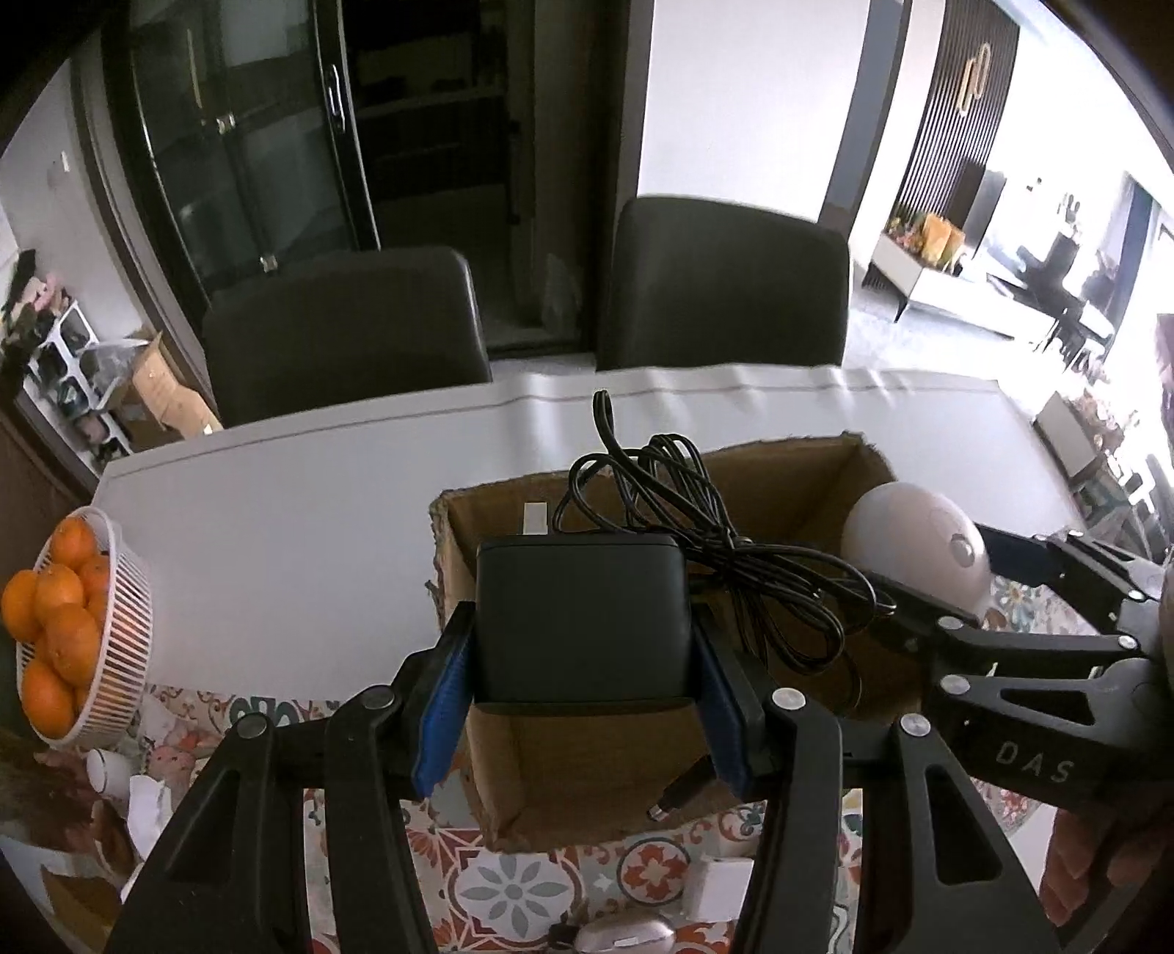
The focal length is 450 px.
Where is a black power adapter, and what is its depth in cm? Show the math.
Pixel: (585, 624)
Opposite edges: (475, 624), (690, 624)
Apparent size = 690 - 475 = 215 px
Real size ~ 5.1 cm
Distance from the camera = focal length * real size / apparent size = 450 * 5.1 / 215 = 10.7 cm
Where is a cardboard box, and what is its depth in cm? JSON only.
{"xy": [572, 780], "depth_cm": 24.5}
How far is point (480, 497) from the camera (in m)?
0.19
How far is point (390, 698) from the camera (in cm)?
7.5
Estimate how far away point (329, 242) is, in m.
1.03
